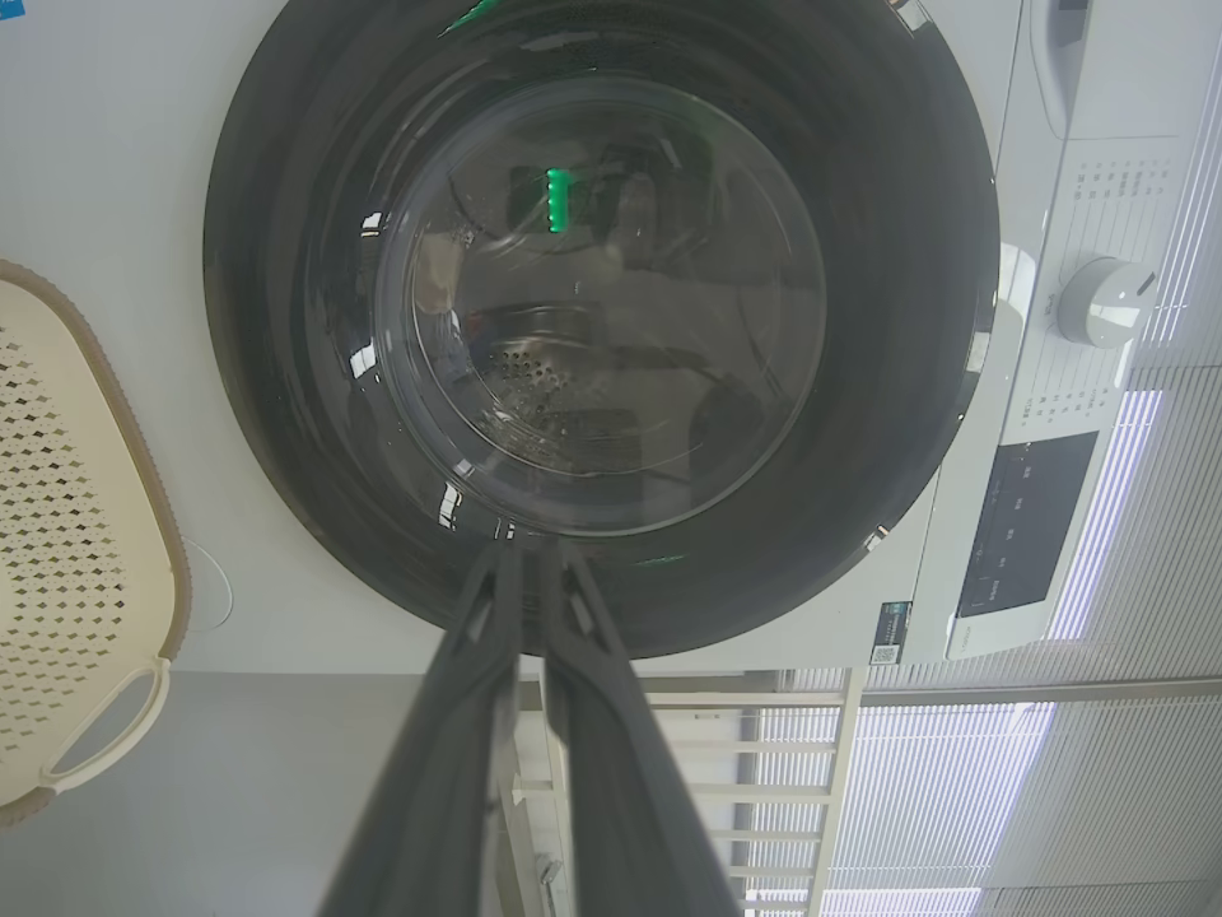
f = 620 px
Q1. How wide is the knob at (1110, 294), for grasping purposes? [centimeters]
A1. approximately 5.1 centimeters

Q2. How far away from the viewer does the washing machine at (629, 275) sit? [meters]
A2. approximately 0.401 meters

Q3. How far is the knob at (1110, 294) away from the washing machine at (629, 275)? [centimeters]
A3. approximately 29.7 centimeters

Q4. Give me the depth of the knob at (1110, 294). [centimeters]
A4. approximately 37.0 centimeters

